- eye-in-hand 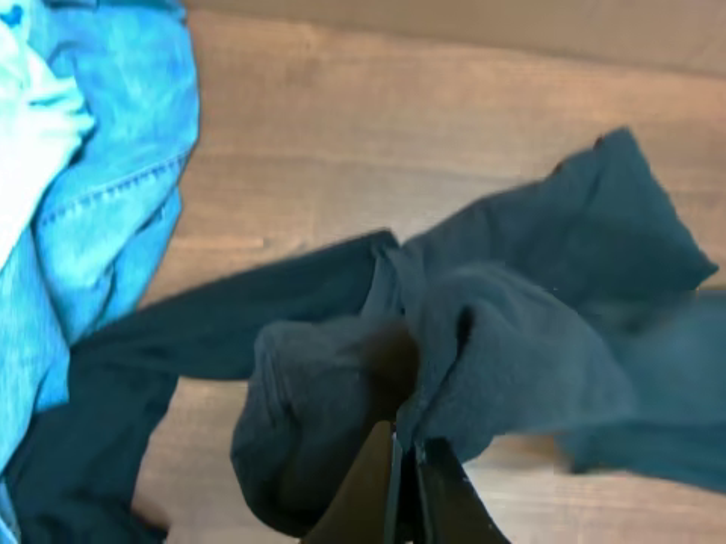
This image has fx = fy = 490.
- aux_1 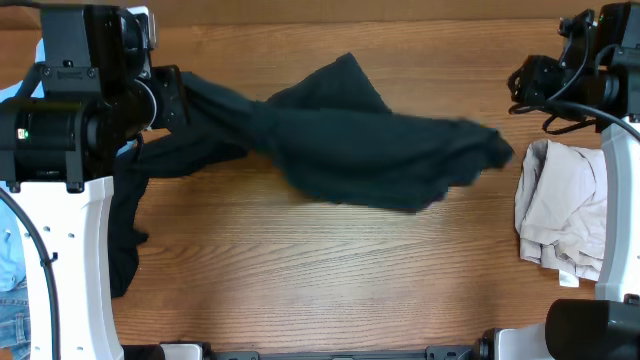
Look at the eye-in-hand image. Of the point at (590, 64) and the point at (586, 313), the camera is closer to the point at (586, 313).
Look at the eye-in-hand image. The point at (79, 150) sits 47 centimeters from the camera.
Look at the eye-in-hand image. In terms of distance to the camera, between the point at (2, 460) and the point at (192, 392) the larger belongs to the point at (192, 392).
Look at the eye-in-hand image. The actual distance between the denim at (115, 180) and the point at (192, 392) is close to 20 centimeters.
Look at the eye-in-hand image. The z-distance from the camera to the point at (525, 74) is 54 centimeters.
